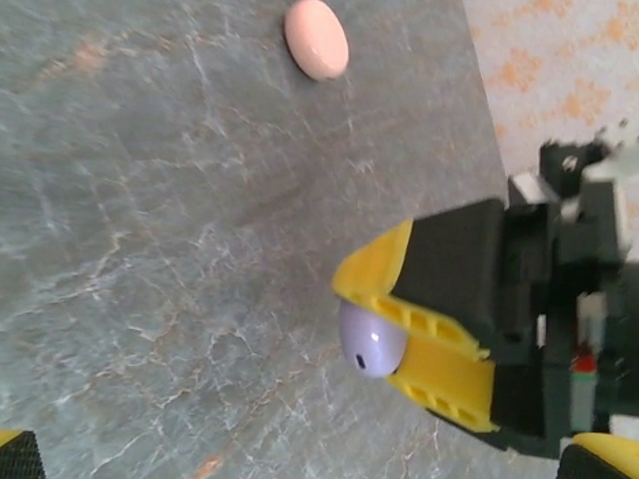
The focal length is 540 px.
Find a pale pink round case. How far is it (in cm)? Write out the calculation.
Location: (316, 37)
Edge pixels: (296, 0), (335, 78)
Size in pixels = √((335 - 296)² + (78 - 0)²) = 87 px
Physical size ≈ 5.1 cm
Depth = focal length · physical size / size in pixels = 540 · 5.1 / 87 = 31.7 cm
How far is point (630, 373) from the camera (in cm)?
17.1
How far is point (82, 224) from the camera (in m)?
0.191
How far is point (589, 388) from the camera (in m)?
0.172
